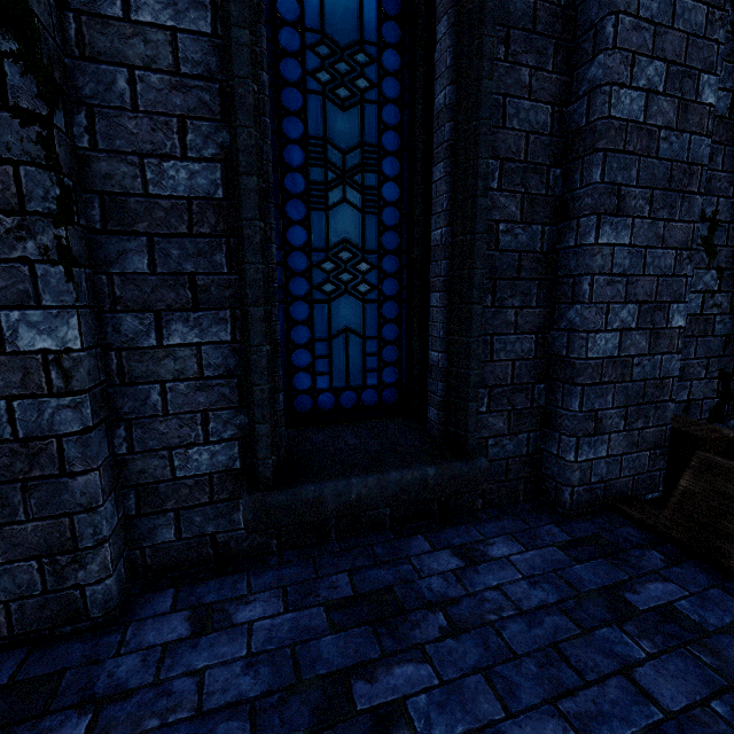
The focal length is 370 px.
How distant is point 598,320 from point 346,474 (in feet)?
6.37

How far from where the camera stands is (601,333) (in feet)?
8.18

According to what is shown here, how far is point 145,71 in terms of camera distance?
5.69 feet

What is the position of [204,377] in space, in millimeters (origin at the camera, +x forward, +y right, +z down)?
(2031, -898, 60)

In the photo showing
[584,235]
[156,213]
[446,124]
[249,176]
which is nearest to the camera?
[249,176]

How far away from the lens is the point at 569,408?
2.59 meters

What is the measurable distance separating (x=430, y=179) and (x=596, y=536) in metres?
2.64

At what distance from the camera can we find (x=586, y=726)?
135cm

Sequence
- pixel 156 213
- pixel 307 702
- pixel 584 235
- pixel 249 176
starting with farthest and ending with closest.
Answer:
pixel 584 235, pixel 156 213, pixel 249 176, pixel 307 702

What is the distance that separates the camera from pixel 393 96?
99.8 inches

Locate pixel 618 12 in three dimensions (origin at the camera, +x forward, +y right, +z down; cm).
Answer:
(214, 147, -207)

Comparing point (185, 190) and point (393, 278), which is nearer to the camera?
point (185, 190)

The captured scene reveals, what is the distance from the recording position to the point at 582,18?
232 centimetres

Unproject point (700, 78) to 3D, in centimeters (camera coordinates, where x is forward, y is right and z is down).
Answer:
(240, 218, -189)

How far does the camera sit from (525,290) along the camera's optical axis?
8.50ft

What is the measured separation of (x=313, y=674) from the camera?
5.08 ft

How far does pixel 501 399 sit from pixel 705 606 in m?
1.48

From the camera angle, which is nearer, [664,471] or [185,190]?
[185,190]

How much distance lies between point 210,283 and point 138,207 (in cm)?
48

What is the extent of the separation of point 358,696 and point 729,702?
57.1 inches

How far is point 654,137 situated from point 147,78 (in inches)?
117

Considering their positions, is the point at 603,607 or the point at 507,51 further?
the point at 507,51

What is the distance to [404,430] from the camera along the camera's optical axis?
105 inches
